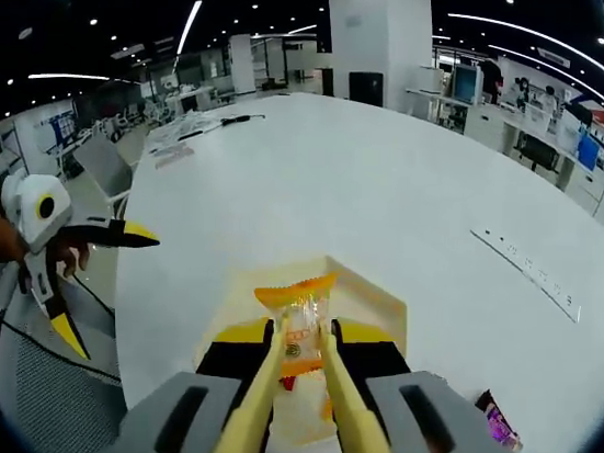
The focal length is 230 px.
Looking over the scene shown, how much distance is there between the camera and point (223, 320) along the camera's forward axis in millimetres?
226

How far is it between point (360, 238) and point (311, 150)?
0.36 metres

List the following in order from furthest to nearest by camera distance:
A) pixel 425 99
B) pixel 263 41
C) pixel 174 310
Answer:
1. pixel 263 41
2. pixel 425 99
3. pixel 174 310

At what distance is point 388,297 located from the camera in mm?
229

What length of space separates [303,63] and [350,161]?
22.237 ft

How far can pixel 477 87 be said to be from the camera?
52.87 inches

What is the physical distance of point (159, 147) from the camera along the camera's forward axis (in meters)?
0.83

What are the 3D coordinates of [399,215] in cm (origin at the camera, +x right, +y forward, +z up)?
(17.2, 38.4, 1.9)

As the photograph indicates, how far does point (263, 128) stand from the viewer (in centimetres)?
83.4

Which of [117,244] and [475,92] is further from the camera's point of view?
[475,92]

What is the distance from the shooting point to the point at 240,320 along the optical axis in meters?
0.24

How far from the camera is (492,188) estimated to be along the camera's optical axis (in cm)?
43.8

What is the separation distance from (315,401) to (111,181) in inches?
57.48

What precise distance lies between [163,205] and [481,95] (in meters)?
2.62

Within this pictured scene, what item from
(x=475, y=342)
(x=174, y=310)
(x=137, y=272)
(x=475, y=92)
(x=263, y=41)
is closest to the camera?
(x=475, y=342)

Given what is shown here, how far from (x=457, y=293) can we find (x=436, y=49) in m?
7.12

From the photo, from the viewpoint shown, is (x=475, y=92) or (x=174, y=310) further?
(x=475, y=92)

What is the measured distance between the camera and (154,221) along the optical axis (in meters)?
0.42

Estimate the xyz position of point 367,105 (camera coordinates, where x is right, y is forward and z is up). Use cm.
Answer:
(36.2, 111.9, 66.3)

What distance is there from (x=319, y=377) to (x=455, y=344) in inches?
6.26

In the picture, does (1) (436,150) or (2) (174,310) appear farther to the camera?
(1) (436,150)

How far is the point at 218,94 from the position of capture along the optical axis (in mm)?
5052

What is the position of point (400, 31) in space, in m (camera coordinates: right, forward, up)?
(1.165, 1.819, 2.299)
